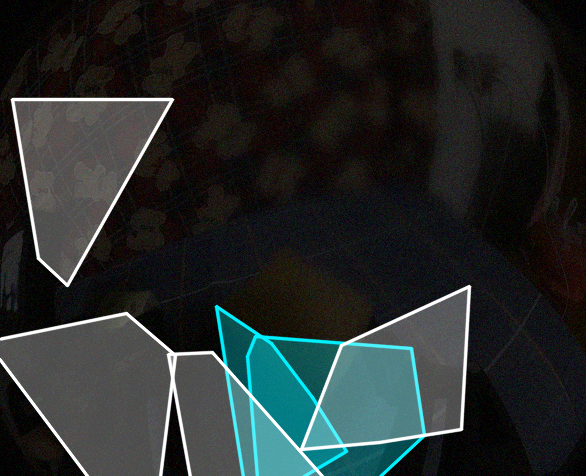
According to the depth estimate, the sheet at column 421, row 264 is twenty centimetres from the camera.
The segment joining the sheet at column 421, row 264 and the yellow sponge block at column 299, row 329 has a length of seventeen centimetres.
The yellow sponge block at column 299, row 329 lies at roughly nine centimetres from the camera.
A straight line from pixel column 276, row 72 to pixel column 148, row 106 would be fifteen centimetres long.
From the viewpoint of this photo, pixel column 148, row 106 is seventeen centimetres away.
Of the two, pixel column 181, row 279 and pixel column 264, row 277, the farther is pixel column 181, row 279.
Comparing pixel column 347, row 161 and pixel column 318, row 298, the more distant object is pixel column 347, row 161.
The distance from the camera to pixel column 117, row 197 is twenty-two centimetres.
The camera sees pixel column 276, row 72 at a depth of twenty centimetres.
